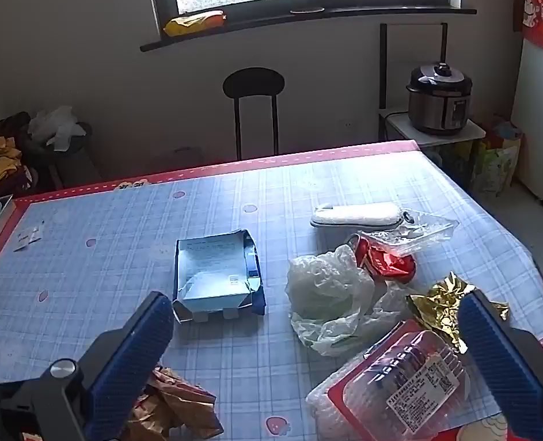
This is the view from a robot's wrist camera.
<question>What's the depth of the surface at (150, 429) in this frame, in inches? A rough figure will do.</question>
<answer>In camera coordinates, the surface at (150, 429) has a depth of 13 inches.</answer>
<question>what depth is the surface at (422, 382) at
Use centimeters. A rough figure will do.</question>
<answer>The distance between the lens and the surface at (422, 382) is 31 centimeters.</answer>
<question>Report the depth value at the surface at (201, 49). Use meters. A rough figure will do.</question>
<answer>The z-distance from the camera to the surface at (201, 49) is 1.34 meters.</answer>
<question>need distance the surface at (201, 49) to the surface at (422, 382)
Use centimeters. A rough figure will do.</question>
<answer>From the surface at (201, 49) to the surface at (422, 382) it is 142 centimeters.</answer>
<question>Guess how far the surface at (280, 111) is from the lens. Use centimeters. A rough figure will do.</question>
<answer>The distance between the lens and the surface at (280, 111) is 159 centimeters.</answer>
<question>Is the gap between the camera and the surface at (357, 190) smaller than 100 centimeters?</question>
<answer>Yes</answer>
